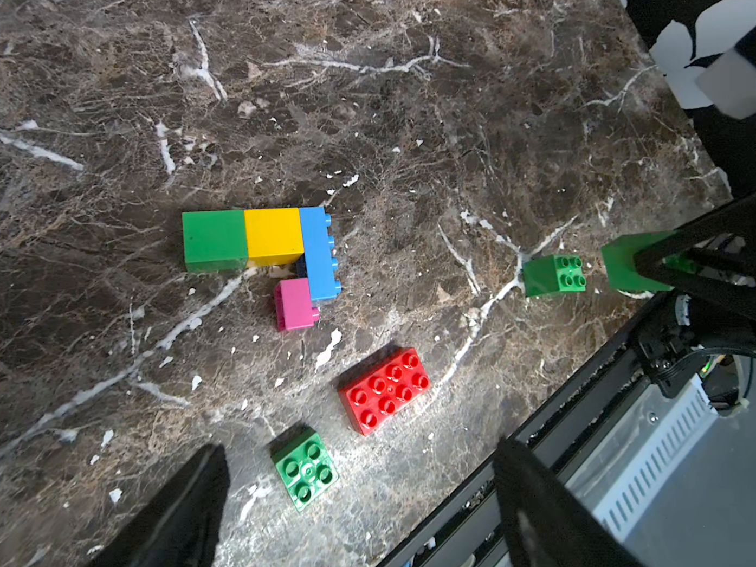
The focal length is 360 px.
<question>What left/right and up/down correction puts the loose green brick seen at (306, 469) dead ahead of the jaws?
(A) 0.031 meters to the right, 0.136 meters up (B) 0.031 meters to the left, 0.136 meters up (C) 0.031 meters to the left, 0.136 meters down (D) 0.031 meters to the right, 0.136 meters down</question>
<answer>C</answer>
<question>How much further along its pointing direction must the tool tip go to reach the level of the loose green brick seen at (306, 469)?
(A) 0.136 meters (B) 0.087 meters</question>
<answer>B</answer>
